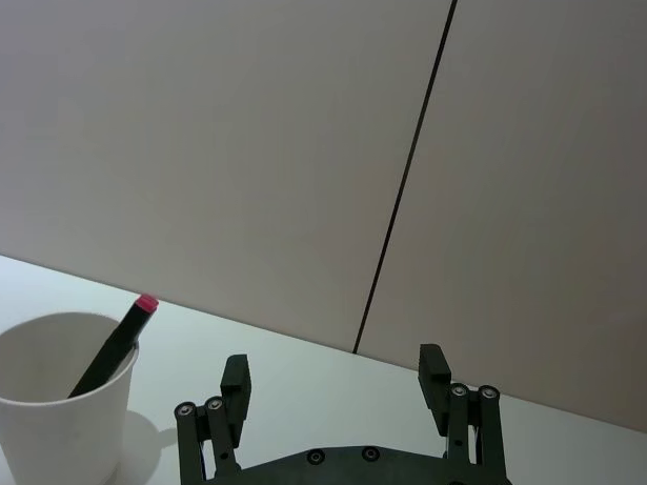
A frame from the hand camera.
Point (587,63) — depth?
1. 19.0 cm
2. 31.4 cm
2. 31.4 cm
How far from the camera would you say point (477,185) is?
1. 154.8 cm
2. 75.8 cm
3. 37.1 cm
3. 37.1 cm
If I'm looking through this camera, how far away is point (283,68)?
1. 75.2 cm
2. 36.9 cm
2. 36.9 cm
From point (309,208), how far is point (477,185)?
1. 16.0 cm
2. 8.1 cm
1. 16.0 cm
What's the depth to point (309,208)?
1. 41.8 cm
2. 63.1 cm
1. 41.8 cm
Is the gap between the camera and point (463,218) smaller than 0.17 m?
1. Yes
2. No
2. No
